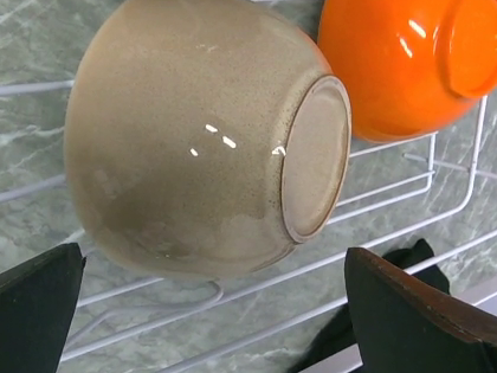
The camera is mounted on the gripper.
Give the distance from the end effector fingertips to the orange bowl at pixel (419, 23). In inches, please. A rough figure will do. Distance is 6 in.
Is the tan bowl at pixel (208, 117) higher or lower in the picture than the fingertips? In the picture, the tan bowl at pixel (208, 117) appears higher than the fingertips.
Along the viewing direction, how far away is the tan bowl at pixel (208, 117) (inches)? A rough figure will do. The tan bowl at pixel (208, 117) sits about 5 in away.
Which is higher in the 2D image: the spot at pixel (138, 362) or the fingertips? The fingertips are higher in the 2D image.
